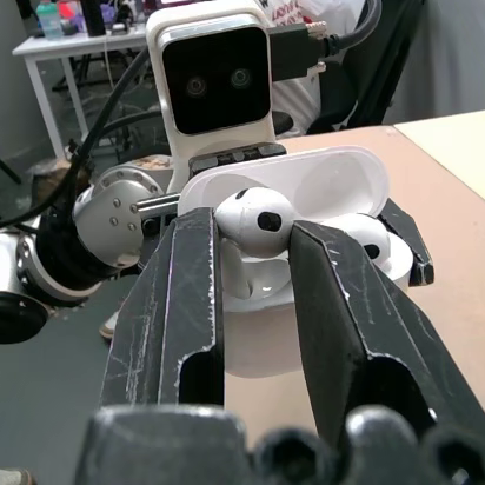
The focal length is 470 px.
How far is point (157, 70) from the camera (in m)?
0.171
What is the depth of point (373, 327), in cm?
6.4
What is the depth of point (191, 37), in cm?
16.3
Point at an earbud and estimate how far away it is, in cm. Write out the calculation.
Pixel: (256, 217)
Endpoints: (233, 195), (286, 249)
Size in pixels = √((286 − 233)² + (249 − 195)²) = 76 px
Actual size ≈ 1.7 cm
Depth = focal length × actual size / size in pixels = 470 × 1.7 / 76 = 10.5 cm
